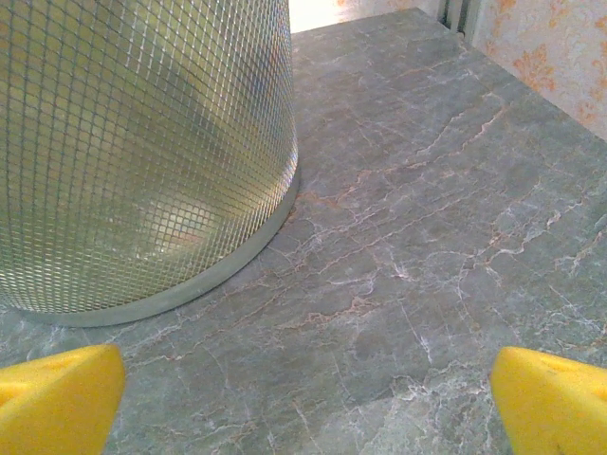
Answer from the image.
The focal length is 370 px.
the spot at pixel (173, 140) camera range: 138 mm
the spot at pixel (82, 141) z distance from camera: 118 mm
estimated 3D distance, the spot at pixel (313, 98) to the spot at pixel (454, 134): 122 mm
the spot at pixel (508, 279) distance from lens: 185 mm
estimated 3D distance, the spot at pixel (161, 50) to the spot at pixel (82, 141): 39 mm
spatial distance the spot at pixel (66, 23) to the spot at pixel (508, 279): 204 mm
range offset the spot at pixel (313, 98) behind the spot at pixel (454, 134): 53 mm
the spot at pixel (161, 50) rearward offset from the spot at pixel (66, 23): 20 mm
